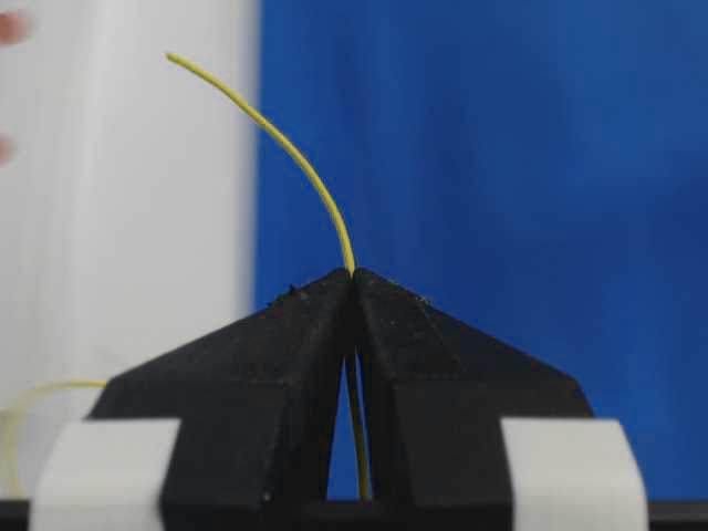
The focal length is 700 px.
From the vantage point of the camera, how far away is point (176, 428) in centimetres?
6.7

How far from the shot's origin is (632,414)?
1.019ft

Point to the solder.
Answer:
[283,144]

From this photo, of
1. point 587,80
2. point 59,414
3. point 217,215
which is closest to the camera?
point 59,414

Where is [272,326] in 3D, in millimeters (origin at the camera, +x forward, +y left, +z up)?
(100, 10, -9)

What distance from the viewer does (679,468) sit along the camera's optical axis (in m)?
0.305

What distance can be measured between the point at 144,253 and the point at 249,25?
0.127 metres

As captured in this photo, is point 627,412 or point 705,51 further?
point 705,51

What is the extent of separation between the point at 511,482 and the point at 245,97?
302 mm

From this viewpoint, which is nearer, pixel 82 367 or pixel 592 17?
pixel 82 367

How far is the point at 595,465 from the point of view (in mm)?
63

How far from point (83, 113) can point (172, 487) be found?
295mm

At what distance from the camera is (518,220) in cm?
33.4

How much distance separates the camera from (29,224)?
0.950 feet

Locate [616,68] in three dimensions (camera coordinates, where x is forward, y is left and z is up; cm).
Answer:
(36.1, -14.1, 9.9)

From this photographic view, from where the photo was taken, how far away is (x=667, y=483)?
0.303m

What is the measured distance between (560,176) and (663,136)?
0.059 metres

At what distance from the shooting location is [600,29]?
368mm
